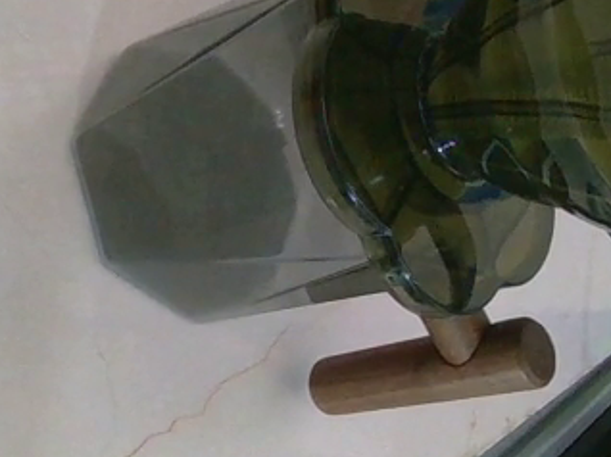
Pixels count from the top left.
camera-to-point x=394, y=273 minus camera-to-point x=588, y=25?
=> 4.5 cm.
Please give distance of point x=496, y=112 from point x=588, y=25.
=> 2.9 cm.
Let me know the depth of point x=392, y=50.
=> 16.1 cm.
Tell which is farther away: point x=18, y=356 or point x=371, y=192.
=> Point x=18, y=356.
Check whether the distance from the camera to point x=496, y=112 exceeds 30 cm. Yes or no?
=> No.
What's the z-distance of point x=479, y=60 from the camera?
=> 14.4 cm.
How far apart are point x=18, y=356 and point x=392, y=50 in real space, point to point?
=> 12.5 cm.
